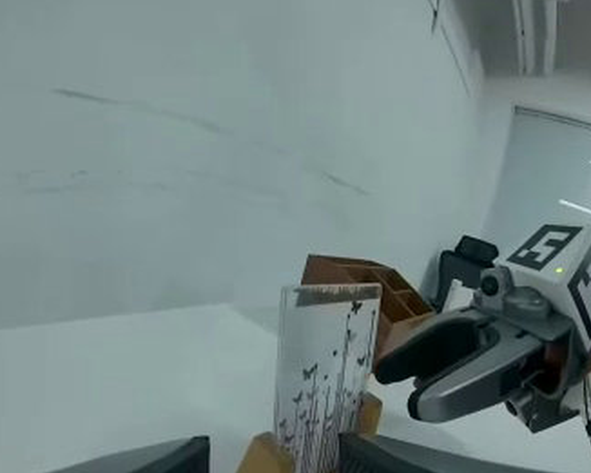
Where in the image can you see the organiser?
(350,278)

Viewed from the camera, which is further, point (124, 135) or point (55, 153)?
point (124, 135)

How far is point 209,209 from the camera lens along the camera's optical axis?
61.0 cm

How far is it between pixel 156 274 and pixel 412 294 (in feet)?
1.703

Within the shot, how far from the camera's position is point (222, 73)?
560mm

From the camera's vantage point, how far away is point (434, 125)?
143.7 centimetres

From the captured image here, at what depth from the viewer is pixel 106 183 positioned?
0.441 m

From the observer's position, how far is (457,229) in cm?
219.7

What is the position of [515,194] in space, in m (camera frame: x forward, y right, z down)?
(1.972, 1.780, -0.421)

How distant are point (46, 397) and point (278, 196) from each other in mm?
671

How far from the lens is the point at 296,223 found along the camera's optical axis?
0.834 meters

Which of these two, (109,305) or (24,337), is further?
(109,305)

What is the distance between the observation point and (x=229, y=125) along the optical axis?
0.604 metres

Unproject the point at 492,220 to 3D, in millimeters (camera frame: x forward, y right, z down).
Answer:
(2067, 1620, -201)

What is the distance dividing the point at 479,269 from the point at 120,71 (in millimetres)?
2270

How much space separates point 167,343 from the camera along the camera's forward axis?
0.286 m

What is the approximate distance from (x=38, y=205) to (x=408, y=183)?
4.632 feet

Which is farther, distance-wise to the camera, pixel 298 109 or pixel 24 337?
pixel 298 109
